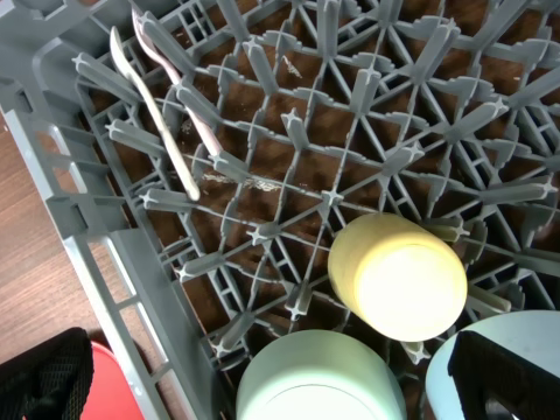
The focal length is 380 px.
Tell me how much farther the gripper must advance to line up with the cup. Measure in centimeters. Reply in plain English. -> 9.1 cm from the fingertips.
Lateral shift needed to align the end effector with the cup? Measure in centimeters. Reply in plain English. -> Just about 6.4 cm right.
